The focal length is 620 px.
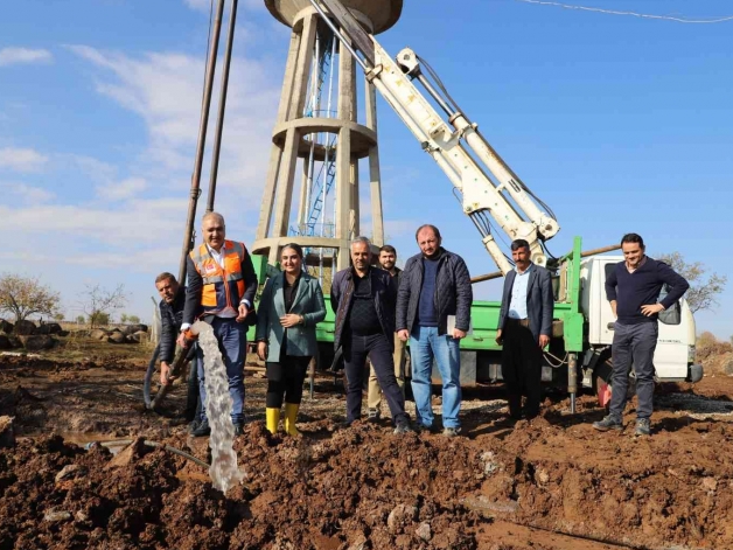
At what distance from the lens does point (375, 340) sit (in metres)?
5.35

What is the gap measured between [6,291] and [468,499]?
29790 mm

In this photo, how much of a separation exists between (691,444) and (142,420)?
16.4 feet

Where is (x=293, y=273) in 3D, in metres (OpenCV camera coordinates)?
(-0.62, -0.01, 5.27)

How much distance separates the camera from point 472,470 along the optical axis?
4098 mm

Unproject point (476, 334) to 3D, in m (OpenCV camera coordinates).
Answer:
(1.49, 0.81, 8.38)

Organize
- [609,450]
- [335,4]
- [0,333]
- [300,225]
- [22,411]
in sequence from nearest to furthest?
[609,450] < [22,411] < [335,4] < [300,225] < [0,333]

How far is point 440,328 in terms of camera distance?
17.6 ft

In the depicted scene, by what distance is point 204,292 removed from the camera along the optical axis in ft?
16.6

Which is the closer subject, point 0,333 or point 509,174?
point 509,174

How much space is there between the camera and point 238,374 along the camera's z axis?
503 centimetres

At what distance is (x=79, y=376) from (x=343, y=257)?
6.89 meters

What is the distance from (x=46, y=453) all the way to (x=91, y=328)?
20228mm

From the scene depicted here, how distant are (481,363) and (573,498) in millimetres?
4719

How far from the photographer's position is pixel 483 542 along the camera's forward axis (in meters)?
3.07

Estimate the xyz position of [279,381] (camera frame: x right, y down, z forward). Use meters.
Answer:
(-0.72, 0.88, 5.12)

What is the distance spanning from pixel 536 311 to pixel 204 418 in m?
3.33

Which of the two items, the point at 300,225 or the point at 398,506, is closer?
the point at 398,506

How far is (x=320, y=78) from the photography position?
17.0m

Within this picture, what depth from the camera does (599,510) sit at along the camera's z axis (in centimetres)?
367

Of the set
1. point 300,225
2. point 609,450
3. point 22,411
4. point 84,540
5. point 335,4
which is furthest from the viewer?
point 300,225

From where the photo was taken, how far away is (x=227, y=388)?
508 cm
